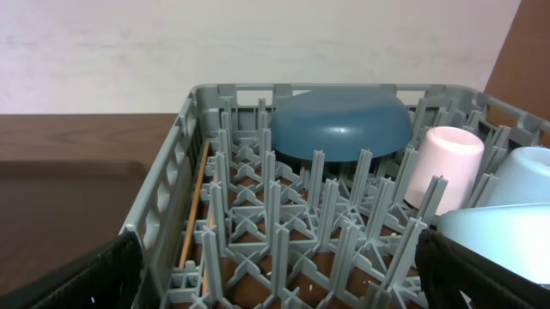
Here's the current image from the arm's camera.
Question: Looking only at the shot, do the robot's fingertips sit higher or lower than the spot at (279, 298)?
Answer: Higher

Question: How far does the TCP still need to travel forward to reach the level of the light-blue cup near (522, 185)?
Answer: 160 mm

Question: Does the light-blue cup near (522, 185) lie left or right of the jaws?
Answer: Right

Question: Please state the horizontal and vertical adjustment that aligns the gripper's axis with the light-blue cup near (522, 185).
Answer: Right 240 mm; down 69 mm

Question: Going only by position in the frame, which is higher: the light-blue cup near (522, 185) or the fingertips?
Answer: The light-blue cup near (522, 185)

